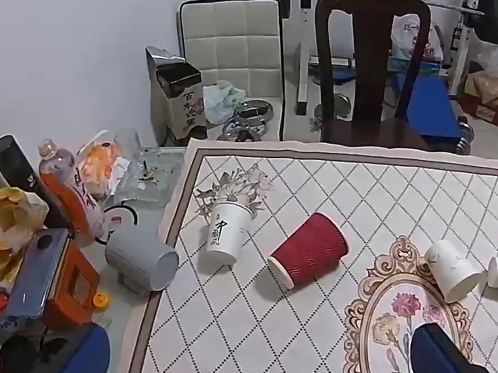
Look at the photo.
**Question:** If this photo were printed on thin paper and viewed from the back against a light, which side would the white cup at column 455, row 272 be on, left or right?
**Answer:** left

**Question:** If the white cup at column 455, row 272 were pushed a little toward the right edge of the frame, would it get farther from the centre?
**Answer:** yes

